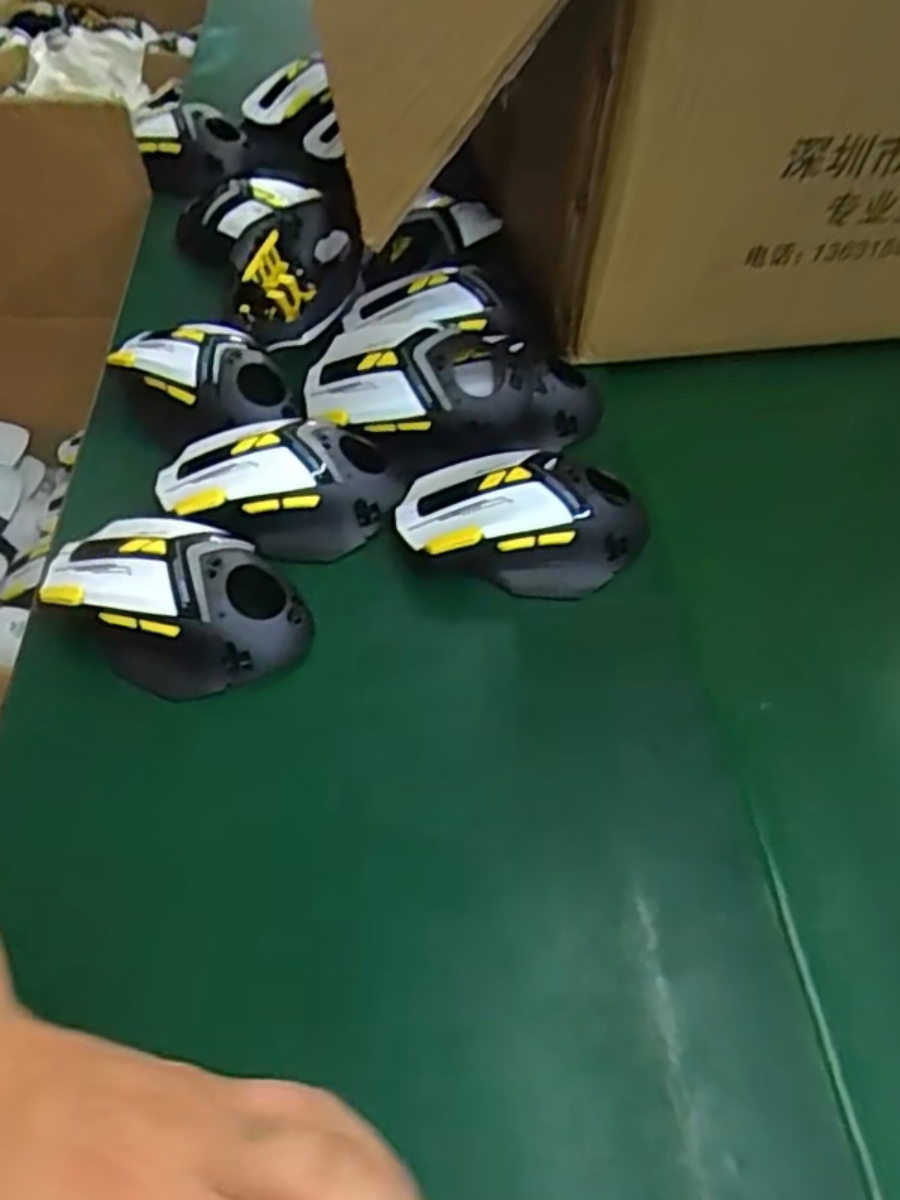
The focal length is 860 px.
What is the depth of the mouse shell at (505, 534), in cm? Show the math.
Edge pixels: (414, 483), (634, 558)
Actual size ≈ 11.0 cm
Apparent size = √((634 − 414)² + (558 − 483)²) = 232 px
Distance from the camera = focal length × actual size / apparent size = 860 × 11.0 / 232 = 40.8 cm
